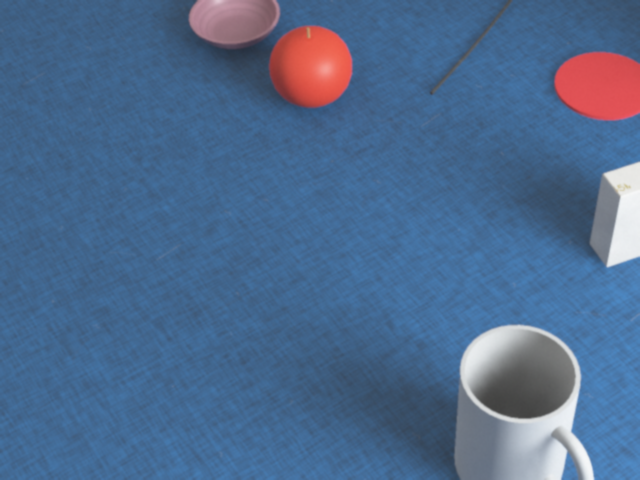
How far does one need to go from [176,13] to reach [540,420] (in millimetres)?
657

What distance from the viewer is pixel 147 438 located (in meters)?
0.905

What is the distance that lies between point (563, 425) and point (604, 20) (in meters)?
0.550

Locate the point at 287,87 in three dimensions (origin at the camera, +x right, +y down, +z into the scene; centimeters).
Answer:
(-3.0, -14.0, 110.1)

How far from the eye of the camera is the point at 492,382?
86.4 cm

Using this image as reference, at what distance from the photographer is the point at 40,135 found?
1132 millimetres

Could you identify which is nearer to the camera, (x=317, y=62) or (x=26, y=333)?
(x=26, y=333)

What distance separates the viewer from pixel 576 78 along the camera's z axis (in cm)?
114.2

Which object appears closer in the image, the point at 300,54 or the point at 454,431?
the point at 454,431

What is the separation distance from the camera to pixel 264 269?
101.0cm

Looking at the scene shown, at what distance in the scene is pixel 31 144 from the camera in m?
1.125

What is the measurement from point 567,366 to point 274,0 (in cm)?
56.0

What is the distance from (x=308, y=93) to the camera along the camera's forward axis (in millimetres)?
1098

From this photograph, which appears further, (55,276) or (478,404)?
(55,276)

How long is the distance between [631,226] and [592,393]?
14.3 centimetres

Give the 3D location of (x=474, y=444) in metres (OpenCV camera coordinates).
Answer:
(0.105, 0.139, 0.815)

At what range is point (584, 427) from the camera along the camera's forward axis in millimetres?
893
